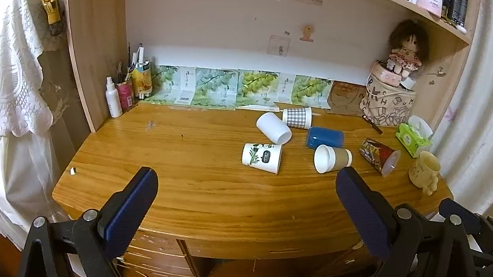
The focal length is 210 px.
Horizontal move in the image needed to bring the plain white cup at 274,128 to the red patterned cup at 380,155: right.
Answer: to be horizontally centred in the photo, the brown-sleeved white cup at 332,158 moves left.
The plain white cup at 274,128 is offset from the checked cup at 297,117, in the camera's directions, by 8 centimeters to the left, 3 centimeters down and 5 centimeters back.
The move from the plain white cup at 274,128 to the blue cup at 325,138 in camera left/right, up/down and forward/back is 14 centimeters to the right, 3 centimeters down and 2 centimeters back.
